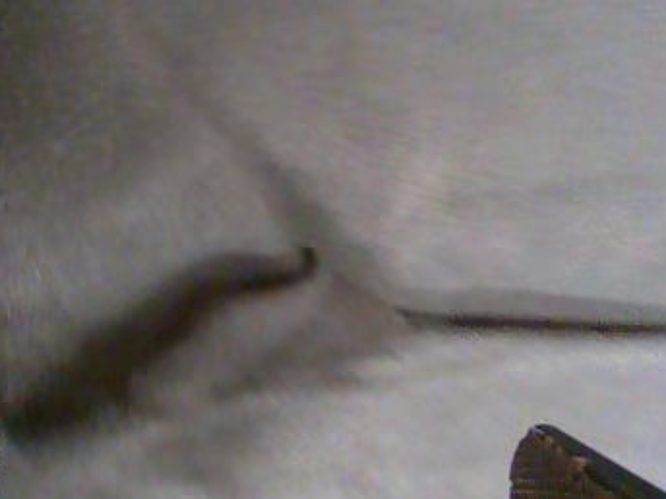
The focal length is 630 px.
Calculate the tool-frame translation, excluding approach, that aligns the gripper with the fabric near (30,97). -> Left 1.5in, up 1.8in.
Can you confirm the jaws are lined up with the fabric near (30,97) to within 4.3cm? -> No.
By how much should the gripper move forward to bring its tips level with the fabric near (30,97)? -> Roughly 1.3in.
